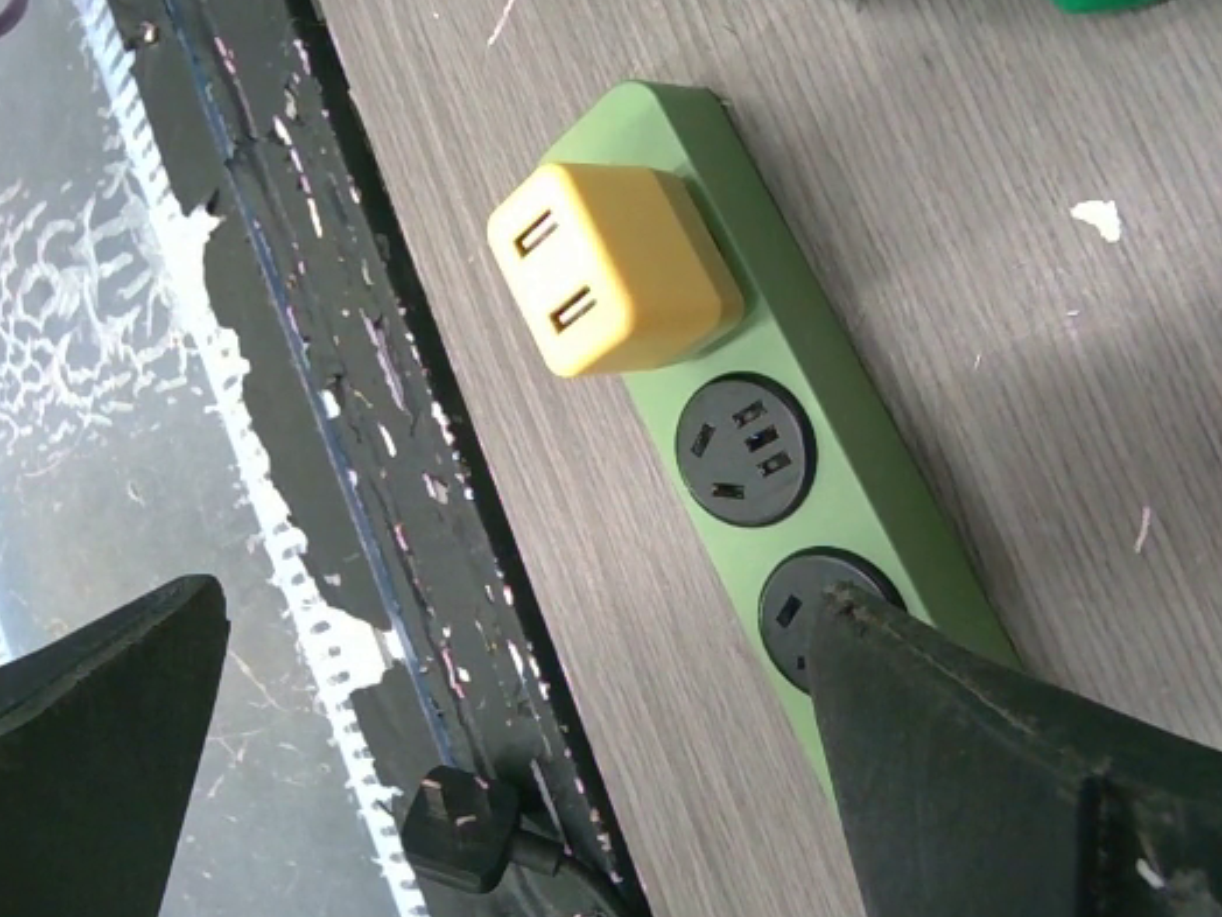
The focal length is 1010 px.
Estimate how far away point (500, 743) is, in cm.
35.4
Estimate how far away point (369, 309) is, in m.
0.361
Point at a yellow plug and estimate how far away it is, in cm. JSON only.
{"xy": [626, 292], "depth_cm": 19.4}
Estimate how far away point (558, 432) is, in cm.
31.1
